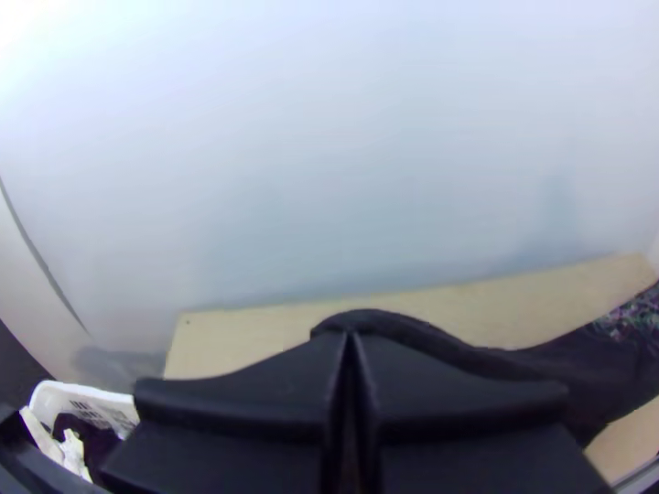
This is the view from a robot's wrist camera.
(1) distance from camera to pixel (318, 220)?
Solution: The camera is 538 mm from pixel (318, 220).
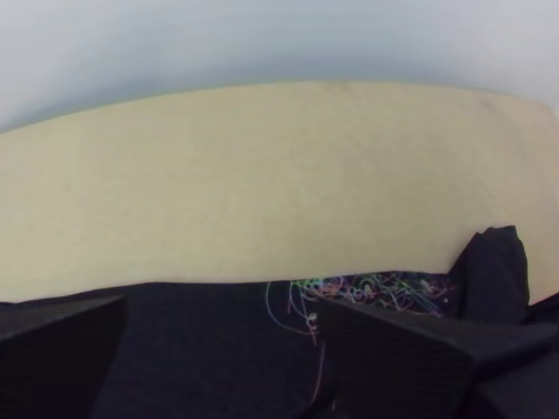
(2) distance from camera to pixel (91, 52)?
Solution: The camera is 349 mm from pixel (91, 52).
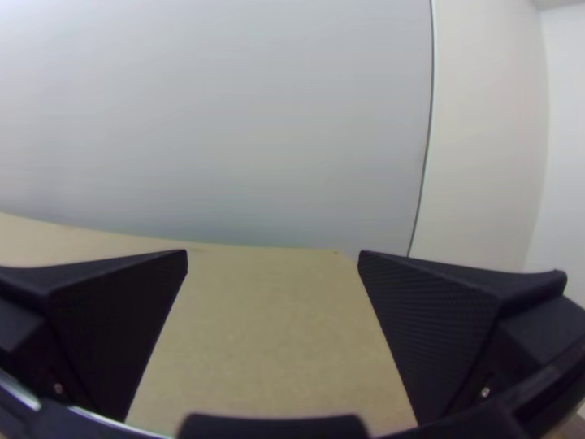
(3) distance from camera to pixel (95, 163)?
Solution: The camera is 500 mm from pixel (95, 163).
